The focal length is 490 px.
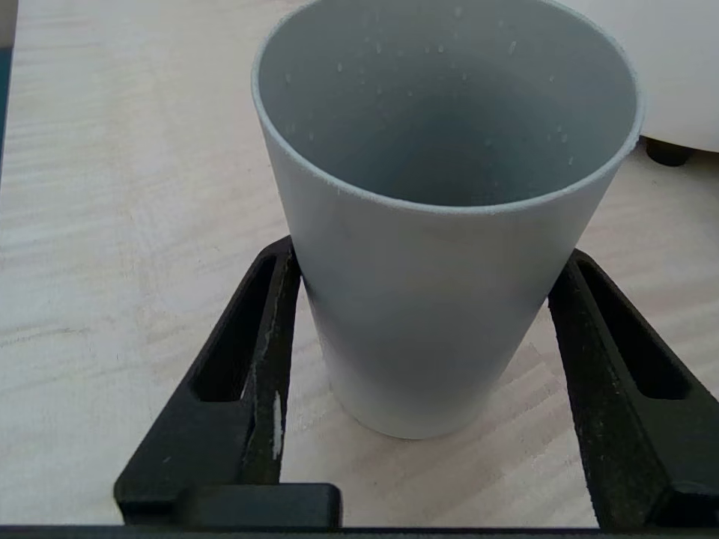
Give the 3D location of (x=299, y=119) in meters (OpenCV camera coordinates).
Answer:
(-0.014, -0.034, 0.112)

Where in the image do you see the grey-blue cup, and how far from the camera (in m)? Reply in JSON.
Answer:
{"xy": [446, 224], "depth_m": 0.071}

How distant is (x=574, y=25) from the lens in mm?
99

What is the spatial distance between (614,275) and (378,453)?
13.6cm

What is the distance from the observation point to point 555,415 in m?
0.172

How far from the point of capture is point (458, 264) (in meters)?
0.079

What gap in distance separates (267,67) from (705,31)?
8.75 inches

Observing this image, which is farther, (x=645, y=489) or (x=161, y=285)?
(x=161, y=285)

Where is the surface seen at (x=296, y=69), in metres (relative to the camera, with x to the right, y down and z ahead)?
(-0.013, -0.043, 0.105)

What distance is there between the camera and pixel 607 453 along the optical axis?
8.5cm

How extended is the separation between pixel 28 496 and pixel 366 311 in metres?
0.134

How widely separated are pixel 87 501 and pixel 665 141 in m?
0.303

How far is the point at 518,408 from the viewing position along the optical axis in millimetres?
174

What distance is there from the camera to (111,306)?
0.666 ft

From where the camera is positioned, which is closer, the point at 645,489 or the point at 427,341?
the point at 645,489

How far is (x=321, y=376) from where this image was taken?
0.597ft

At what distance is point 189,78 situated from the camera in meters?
0.330

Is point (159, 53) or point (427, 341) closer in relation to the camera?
point (427, 341)
